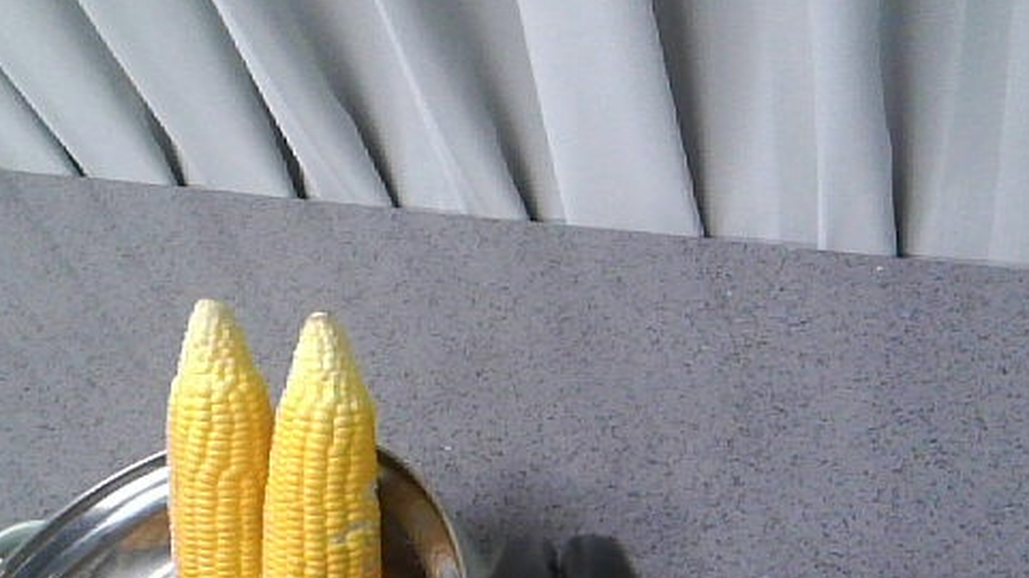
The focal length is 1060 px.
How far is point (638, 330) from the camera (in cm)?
66.1
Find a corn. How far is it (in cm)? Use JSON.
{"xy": [221, 401], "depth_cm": 42.5}
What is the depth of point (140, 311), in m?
0.799
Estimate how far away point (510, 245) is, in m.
0.748
